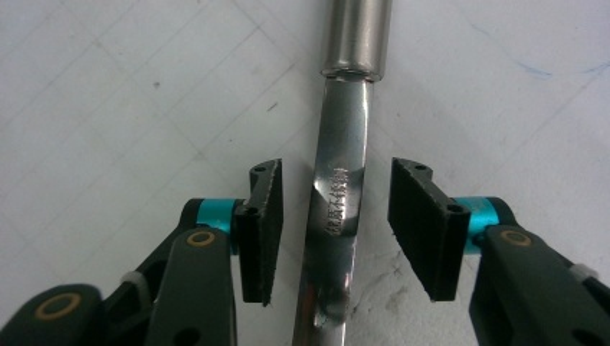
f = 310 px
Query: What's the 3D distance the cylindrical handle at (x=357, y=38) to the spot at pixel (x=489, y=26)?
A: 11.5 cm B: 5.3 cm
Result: B
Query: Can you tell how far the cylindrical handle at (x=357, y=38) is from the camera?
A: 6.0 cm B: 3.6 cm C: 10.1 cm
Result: C
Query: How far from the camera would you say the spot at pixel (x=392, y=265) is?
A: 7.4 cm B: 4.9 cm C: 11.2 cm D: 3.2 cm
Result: C
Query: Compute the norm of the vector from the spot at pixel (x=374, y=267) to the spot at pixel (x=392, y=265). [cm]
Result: 0.6 cm.
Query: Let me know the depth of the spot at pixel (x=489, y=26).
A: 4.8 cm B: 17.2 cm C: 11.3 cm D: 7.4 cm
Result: C
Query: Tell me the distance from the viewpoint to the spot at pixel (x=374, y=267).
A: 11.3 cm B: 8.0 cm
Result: A
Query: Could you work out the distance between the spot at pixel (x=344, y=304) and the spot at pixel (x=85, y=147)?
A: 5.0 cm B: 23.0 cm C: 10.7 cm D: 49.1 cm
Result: C
